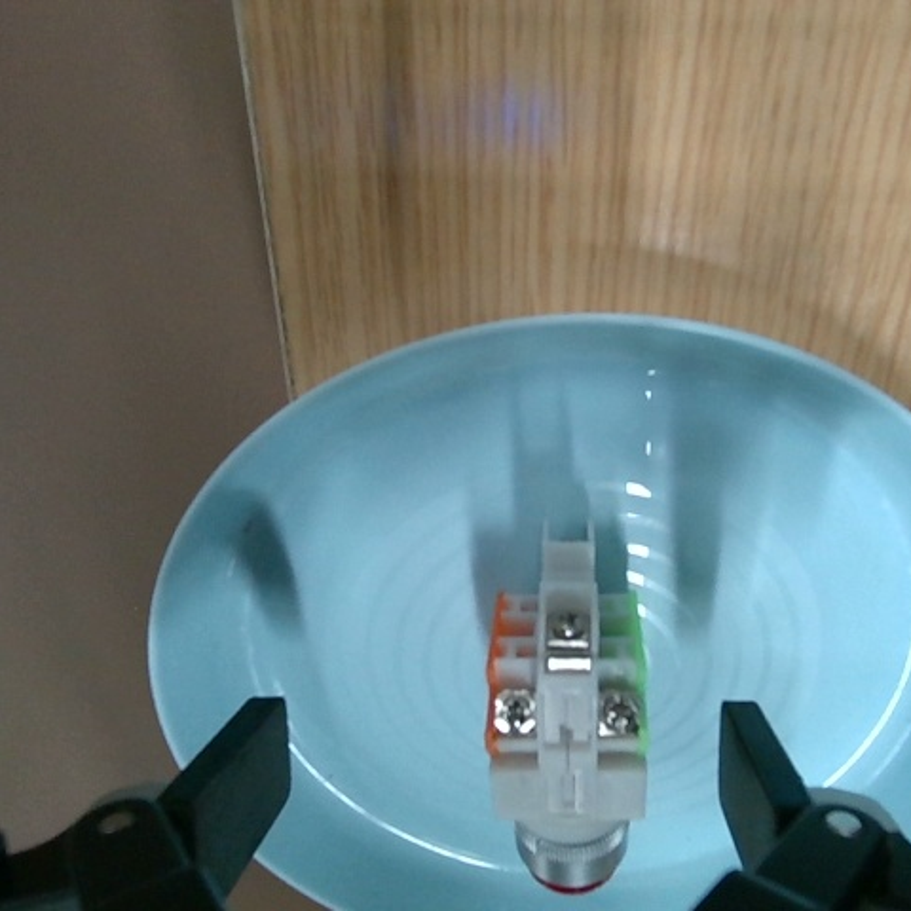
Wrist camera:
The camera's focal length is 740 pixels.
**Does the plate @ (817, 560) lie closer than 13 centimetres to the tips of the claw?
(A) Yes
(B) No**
A

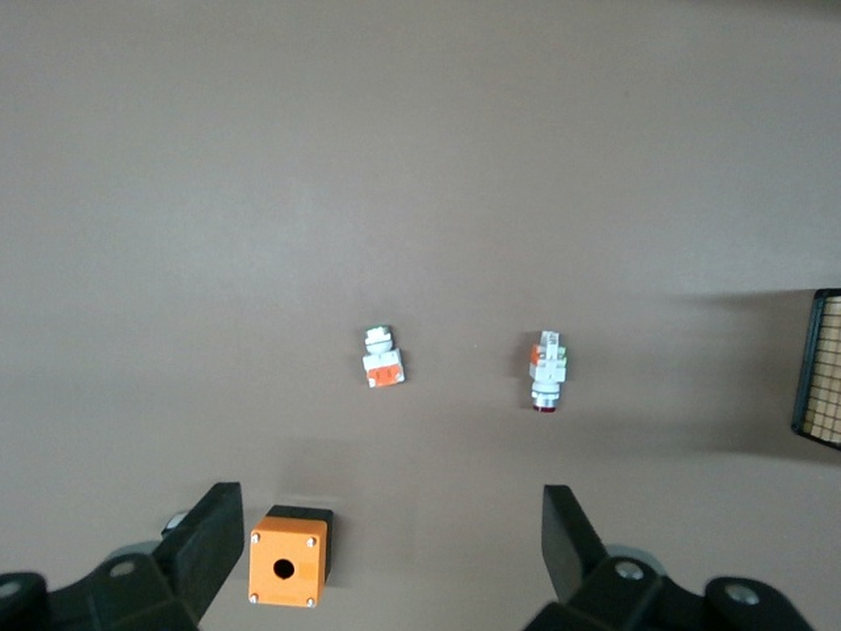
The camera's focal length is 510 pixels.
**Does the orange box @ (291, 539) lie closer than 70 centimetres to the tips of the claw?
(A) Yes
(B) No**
A

